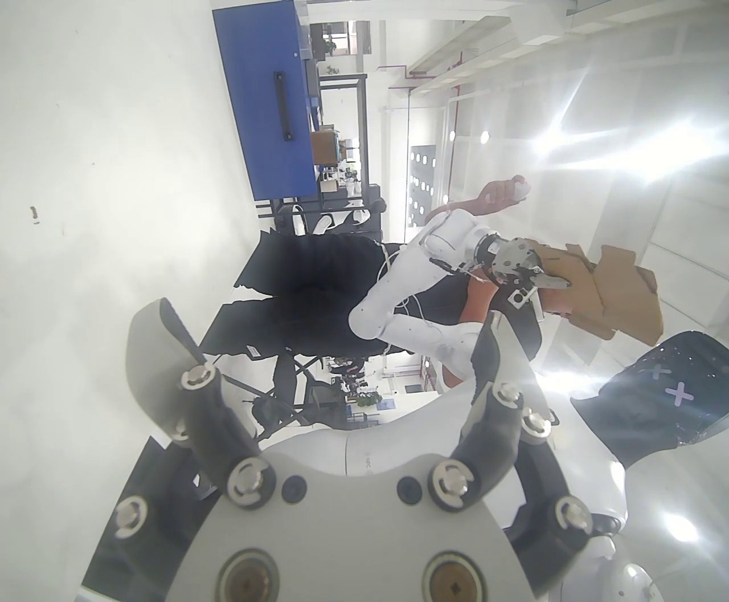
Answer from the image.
If you measured from the camera, would the point at <94, 195> or the point at <425, 68> be closer? Answer in a sentence.
=> Pretty sure it's the point at <94, 195>.
Depth to the point at <584, 232>, please. A rough figure will do. Answer in a sentence.
=> I'd say 4720 mm.
depth of the point at <601, 484>
A rough figure will do. Tell me briefly.
=> About 359 mm from the camera.
Which is nearer to us in this shot, the point at <430, 117> or the point at <238, 260>? Tell me briefly.
=> The point at <238, 260>, it seems.
I need to know: is the point at <211, 253> over 820 mm from the camera? Return a boolean.
=> False
how far is it the point at <430, 117> to the point at <584, 232>
A rough figure will do. Tell me briefly.
=> 4872 mm or so.
